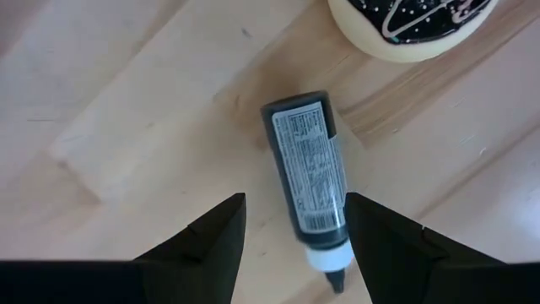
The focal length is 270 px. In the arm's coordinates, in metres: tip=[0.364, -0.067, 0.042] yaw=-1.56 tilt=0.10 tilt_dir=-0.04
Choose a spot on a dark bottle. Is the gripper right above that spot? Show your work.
Dark bottle: at (308, 181)
Going straight down, the gripper lands at: (293, 181)
Offset right in the picture ≈ 0.008 m
Offset up in the picture ≈ 0.001 m
Picture right, in the arm's axes = (cos(yaw), sin(yaw)) = (cos(-1.56), sin(-1.56)) = (0.011, -1.000)
Picture up, in the arm's axes = (-sin(yaw), cos(yaw)) = (1.000, 0.011)
Move = offset right × picture right + offset up × picture up = 0.008 × (0.011, -1.000) + 0.001 × (1.000, 0.011) = (0.001, -0.008) m
Target = tip + move = (0.364, -0.067) + (0.001, -0.008) = (0.365, -0.075) m
Length of the move = √(0.001² + (-0.008)²) = 0.008 m
Lined up (within 0.02 m)? 0.008 < 0.02, so yes
